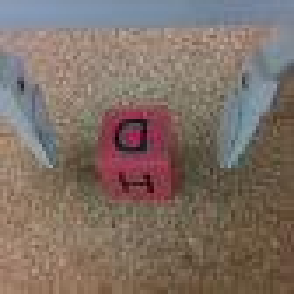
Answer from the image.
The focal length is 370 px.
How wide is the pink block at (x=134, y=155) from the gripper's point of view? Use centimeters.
about 3.4cm
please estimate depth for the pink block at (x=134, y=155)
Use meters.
about 0.167m
